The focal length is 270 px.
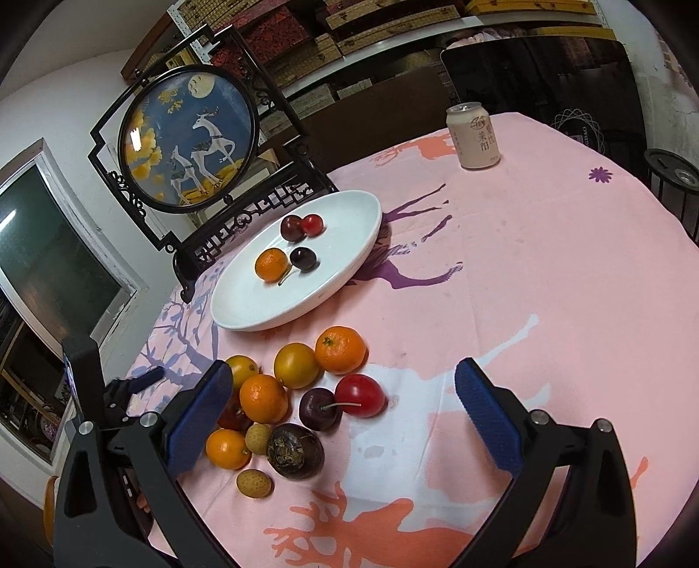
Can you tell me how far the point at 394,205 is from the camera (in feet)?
1.146

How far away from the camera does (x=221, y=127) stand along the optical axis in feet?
1.326

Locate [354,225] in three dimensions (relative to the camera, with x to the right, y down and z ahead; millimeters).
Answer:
(11, -78, 346)

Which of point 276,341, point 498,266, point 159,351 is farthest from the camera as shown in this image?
point 159,351

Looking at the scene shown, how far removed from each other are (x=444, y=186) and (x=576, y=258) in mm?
209

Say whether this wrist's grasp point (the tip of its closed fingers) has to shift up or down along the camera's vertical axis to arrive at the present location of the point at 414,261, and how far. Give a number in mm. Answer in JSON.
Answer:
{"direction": "up", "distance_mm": 60}

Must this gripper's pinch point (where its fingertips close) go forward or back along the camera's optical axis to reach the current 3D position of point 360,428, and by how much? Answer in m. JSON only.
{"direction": "forward", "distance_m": 0.033}

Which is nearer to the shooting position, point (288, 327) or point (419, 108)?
point (288, 327)

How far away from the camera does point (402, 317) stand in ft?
0.705

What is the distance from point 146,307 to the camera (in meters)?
1.108

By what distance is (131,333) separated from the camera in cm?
100.2

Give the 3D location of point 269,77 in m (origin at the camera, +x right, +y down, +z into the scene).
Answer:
(-0.140, -0.380, 0.368)

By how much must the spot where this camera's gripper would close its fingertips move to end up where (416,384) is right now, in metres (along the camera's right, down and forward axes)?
(0.046, 0.030, 0.038)

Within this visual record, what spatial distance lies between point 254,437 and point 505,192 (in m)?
0.344

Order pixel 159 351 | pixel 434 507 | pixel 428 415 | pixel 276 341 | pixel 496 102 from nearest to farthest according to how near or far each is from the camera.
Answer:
pixel 434 507 < pixel 428 415 < pixel 276 341 < pixel 159 351 < pixel 496 102

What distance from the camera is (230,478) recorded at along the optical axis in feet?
0.549

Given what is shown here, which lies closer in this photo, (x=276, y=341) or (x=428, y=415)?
(x=428, y=415)

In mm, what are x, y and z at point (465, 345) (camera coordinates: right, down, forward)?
(81, 41, 168)

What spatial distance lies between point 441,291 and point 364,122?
103.5 cm

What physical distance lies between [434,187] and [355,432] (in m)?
0.311

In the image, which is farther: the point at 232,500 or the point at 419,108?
the point at 419,108

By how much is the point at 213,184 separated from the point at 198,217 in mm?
1137

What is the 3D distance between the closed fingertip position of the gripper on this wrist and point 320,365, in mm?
85

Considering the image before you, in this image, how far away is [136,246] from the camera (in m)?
1.091

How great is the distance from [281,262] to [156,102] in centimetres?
43.0

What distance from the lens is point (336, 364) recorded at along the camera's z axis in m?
0.190

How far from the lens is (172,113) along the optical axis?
354 mm
